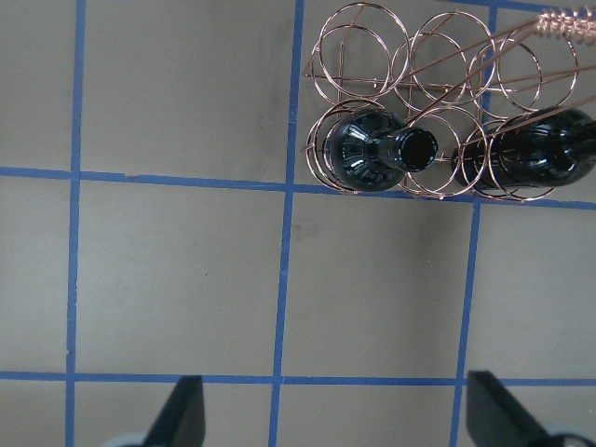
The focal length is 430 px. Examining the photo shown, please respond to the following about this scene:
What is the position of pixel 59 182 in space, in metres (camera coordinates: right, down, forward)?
(-0.272, -0.049, 0.489)

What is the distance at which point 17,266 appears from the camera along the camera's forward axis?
49.4 cm

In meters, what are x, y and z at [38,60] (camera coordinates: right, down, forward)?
(-0.287, -0.181, 0.474)

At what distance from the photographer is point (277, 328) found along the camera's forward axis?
0.532 meters

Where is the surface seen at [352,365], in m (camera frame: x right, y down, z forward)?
(0.067, 0.177, 0.547)

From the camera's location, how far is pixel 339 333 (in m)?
0.541

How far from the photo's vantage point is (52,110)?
1.579 ft

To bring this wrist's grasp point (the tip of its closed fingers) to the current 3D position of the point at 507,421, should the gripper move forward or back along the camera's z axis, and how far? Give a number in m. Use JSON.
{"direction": "back", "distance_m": 0.044}

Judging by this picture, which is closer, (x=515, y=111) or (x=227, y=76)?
(x=227, y=76)

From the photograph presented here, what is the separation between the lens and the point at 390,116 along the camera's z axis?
0.351 meters

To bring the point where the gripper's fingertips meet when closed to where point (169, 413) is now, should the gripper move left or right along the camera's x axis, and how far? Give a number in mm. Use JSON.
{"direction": "left", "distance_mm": 48}

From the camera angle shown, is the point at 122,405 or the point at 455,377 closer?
the point at 122,405

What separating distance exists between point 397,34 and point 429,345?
1.269 feet

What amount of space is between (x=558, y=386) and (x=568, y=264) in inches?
6.56

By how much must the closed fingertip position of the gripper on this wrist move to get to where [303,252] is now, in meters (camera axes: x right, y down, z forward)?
(-0.007, -0.024, 0.366)

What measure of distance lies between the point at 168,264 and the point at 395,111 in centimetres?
32.7

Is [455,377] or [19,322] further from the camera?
[455,377]

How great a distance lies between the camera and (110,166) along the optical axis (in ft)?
1.620

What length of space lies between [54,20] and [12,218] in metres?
0.225

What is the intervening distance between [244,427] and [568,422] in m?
0.439

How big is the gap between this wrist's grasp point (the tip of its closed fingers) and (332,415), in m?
0.432

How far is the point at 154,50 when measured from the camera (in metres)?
0.485

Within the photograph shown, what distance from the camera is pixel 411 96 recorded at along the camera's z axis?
20.42 inches

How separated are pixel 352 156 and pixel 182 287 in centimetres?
27.7

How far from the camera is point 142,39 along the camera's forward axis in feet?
1.585
